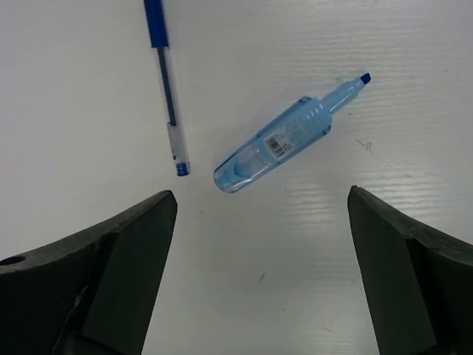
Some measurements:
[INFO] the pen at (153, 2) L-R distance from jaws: Left: 6.6 centimeters
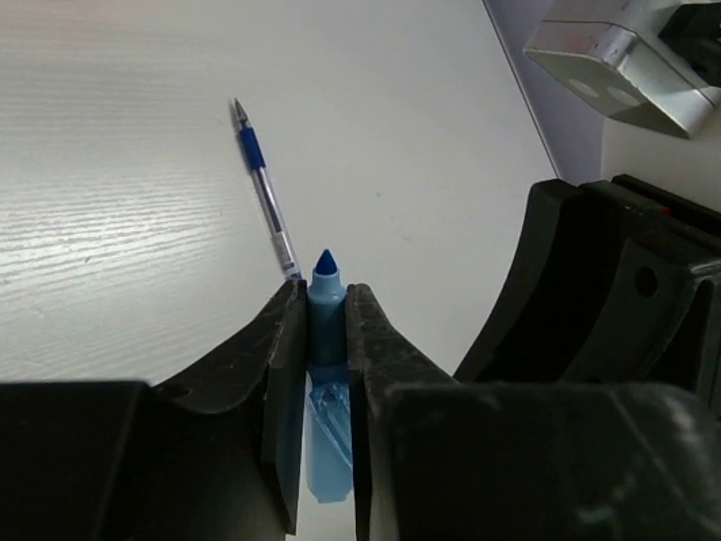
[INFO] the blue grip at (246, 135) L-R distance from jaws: Left: 6.3 centimeters
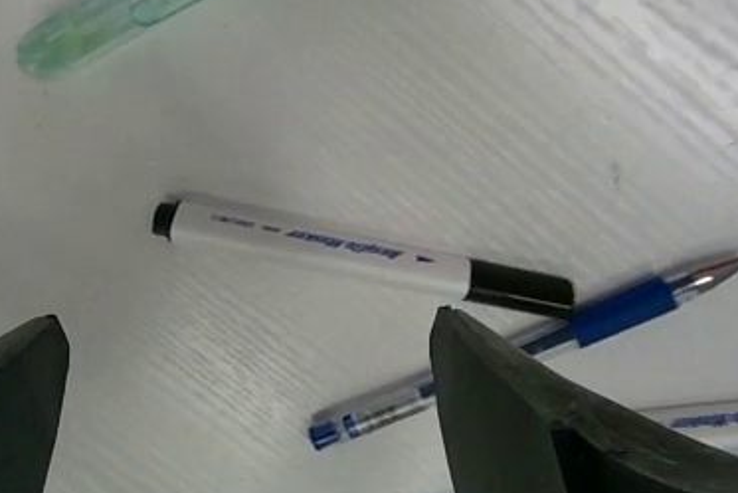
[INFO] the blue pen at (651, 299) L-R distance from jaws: Right: 11.0 centimeters
